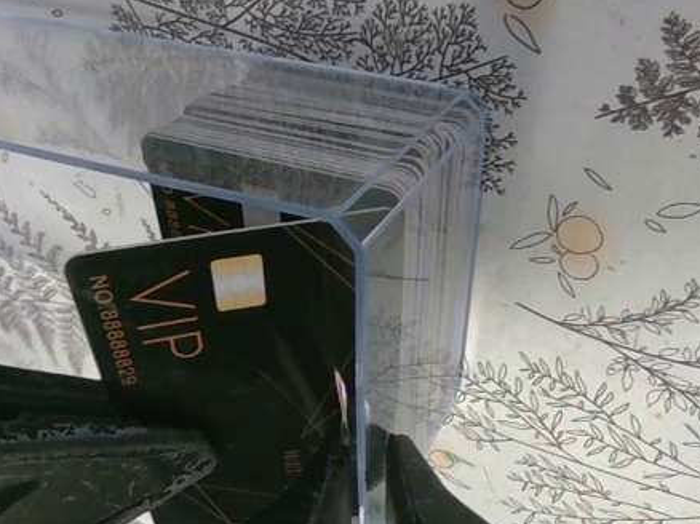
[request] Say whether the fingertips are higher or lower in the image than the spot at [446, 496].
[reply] In the image, the fingertips appear higher than the spot at [446, 496].
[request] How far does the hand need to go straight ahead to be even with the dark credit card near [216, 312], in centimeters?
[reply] 0.6 centimeters.
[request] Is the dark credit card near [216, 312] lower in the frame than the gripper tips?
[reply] No.
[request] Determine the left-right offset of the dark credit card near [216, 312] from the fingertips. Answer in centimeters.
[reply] For the dark credit card near [216, 312]: 2.7 centimeters left.
